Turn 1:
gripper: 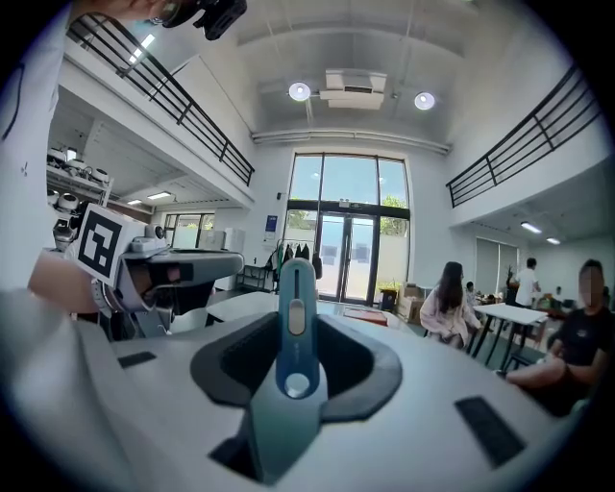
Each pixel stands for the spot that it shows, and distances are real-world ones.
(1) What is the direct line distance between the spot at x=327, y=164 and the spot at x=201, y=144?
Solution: 3.38 meters
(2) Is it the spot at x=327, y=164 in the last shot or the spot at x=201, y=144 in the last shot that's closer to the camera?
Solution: The spot at x=201, y=144 in the last shot
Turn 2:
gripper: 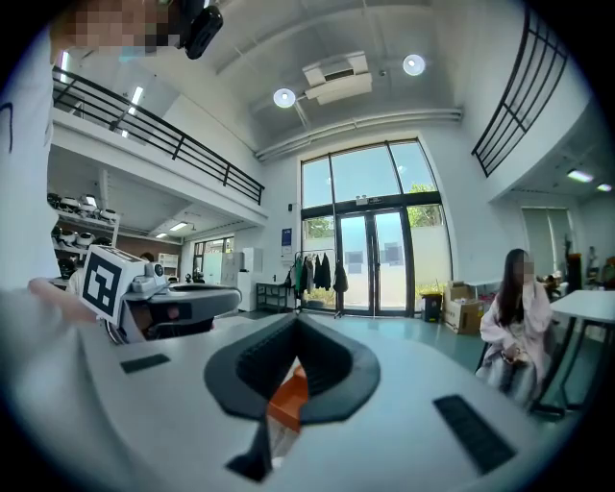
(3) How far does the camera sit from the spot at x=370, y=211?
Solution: 3.20 meters
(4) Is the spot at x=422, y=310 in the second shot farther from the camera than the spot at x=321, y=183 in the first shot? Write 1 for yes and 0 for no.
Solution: 0
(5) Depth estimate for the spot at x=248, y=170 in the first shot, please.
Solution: 3.96 meters
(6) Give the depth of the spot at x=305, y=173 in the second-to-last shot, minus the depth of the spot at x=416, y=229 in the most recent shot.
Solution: 1.40 meters
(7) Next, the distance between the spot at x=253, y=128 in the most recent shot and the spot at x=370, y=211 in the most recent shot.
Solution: 4.28 meters
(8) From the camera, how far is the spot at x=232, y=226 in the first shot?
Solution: 4.12 meters
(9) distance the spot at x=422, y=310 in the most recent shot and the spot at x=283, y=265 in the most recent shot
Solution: 3.33 meters
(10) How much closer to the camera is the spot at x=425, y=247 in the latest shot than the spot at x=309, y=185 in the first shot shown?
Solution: 1.47 meters
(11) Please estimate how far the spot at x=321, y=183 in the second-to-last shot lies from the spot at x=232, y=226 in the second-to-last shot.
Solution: 2.93 meters
